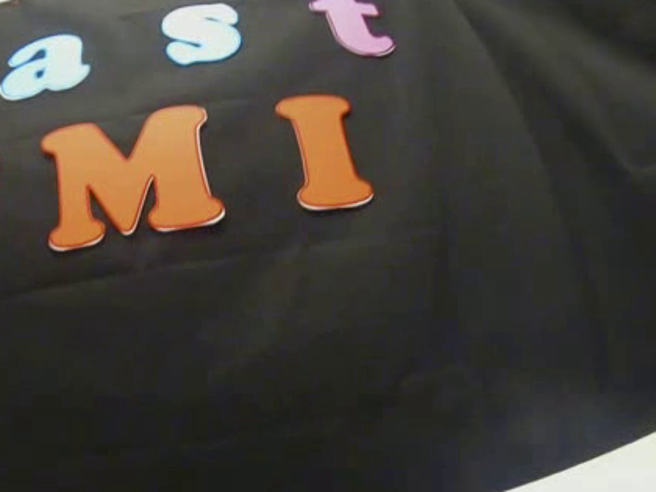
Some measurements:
### Tell me the distance from the viewpoint to pixel <514, 336>. In centimeters, please.
112.7 cm

### what is distance of pixel <217, 203> to the camera
In centimeters, please.
108.8 cm

### Is pixel <427, 392> less than 300 cm out from the lens?
yep

### So how far away from us is pixel <147, 230> in this picture? In centimeters, please.
106.2 cm

### Is it pixel <655, 347> or pixel <492, 36> that's farther from the camera?
pixel <492, 36>

### Report the point-to-point distance between pixel <427, 392> and pixel <492, 36>. In centimeters, please.
112.5 cm

### Depth estimate for pixel <520, 255>, please. In centimeters, please.
116.0 cm

